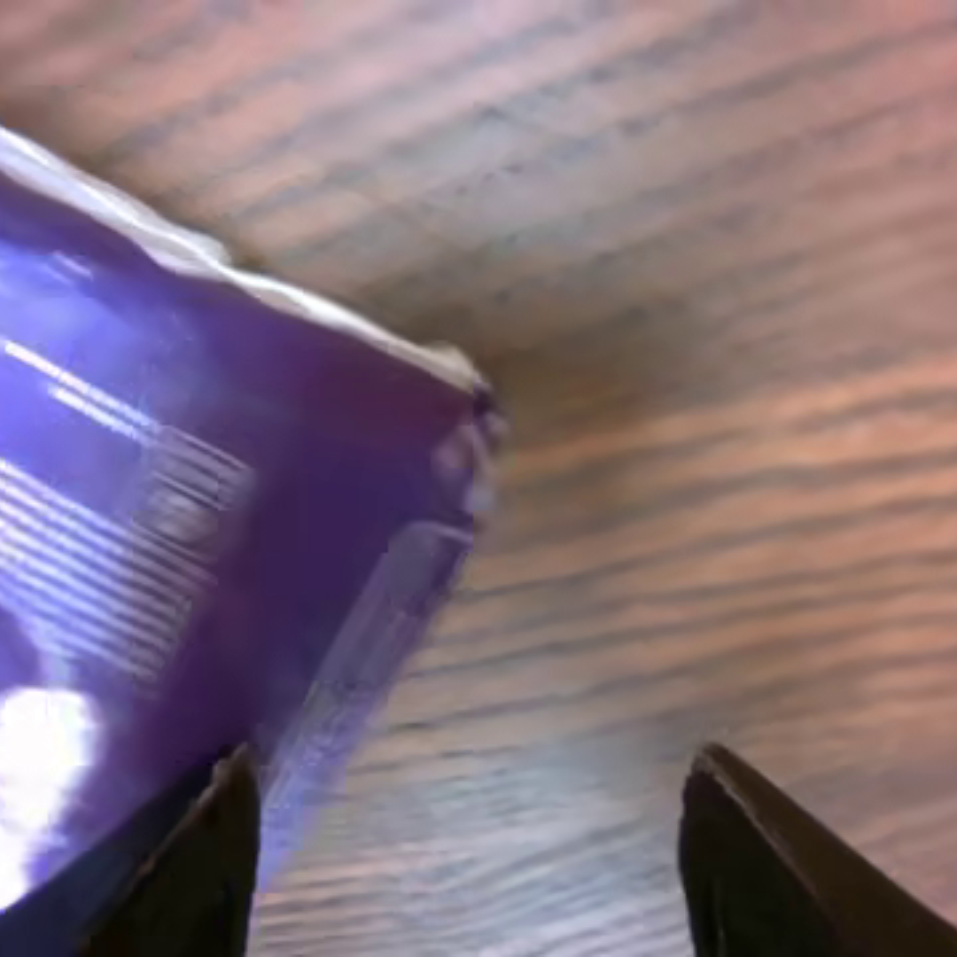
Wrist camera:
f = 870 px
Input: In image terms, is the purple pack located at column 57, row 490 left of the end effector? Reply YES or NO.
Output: YES.
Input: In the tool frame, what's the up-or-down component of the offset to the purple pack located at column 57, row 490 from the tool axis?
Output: Up 0.032 m.
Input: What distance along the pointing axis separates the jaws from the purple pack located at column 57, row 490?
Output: 0.009 m.
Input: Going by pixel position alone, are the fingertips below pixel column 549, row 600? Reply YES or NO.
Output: YES.
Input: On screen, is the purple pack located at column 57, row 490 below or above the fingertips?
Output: Above.
